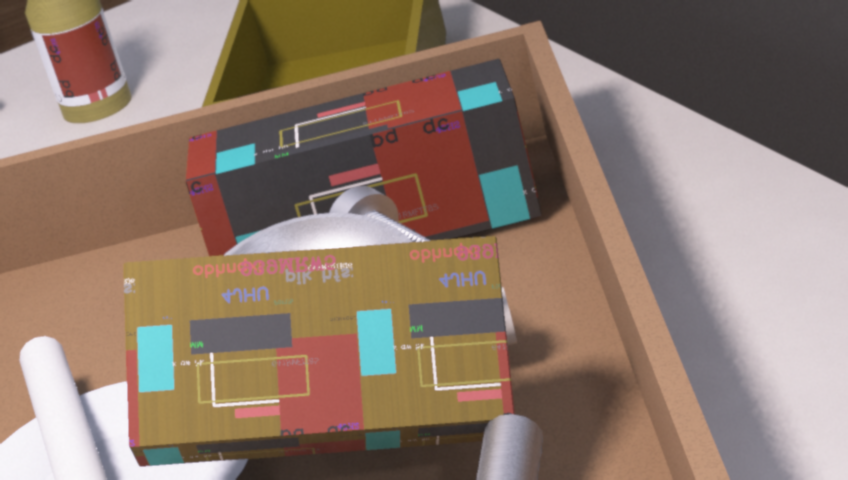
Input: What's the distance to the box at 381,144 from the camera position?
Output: Depth: 1095 millimeters.
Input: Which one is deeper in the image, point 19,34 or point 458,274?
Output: point 19,34
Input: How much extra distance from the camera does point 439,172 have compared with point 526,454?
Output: Around 250 millimeters, I think.
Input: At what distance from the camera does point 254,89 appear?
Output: Depth: 1364 millimeters.
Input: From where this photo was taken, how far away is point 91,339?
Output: Its depth is about 1129 millimeters.
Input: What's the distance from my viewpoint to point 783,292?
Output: About 1010 millimeters from the camera.
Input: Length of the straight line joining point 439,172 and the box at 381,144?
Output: approx 38 millimeters
